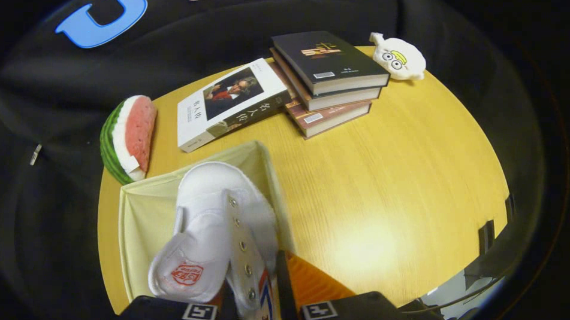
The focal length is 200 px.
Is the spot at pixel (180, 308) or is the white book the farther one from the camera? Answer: white book
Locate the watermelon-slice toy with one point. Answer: (129, 137)
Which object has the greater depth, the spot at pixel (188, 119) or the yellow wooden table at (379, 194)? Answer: spot at pixel (188, 119)
